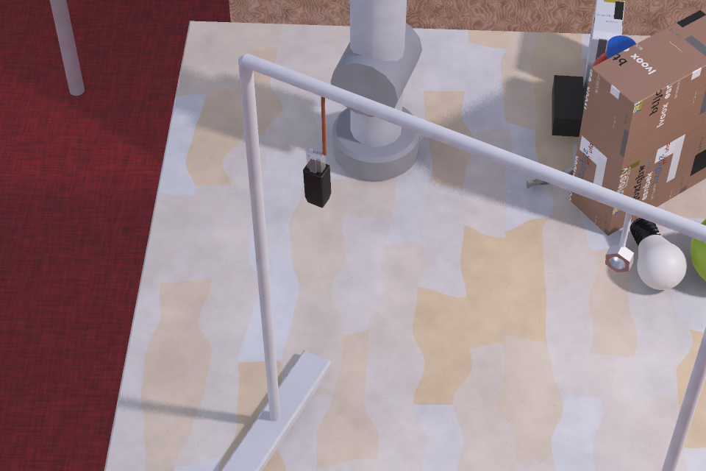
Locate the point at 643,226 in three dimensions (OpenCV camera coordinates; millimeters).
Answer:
(292, -9, 1439)

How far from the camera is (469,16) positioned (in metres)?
2.12

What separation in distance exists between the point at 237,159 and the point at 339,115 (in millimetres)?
119

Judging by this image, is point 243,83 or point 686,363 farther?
point 686,363

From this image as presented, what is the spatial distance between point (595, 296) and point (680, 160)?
17.0 centimetres

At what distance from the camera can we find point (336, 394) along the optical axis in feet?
4.43

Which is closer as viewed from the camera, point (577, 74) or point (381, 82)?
point (381, 82)

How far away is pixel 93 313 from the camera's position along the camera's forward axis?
2.34 metres

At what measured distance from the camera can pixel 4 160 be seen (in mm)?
2563

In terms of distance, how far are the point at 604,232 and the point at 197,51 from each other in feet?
1.70

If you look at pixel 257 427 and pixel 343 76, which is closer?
pixel 257 427

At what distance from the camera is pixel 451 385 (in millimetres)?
1357

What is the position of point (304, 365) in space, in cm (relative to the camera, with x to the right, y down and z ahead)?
(-4.6, 12.3, 135.8)

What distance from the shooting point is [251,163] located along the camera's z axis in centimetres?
105.3

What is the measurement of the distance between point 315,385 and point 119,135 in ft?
4.45

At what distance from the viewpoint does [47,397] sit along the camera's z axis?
2.24 m

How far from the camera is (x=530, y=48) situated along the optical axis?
1.66 meters
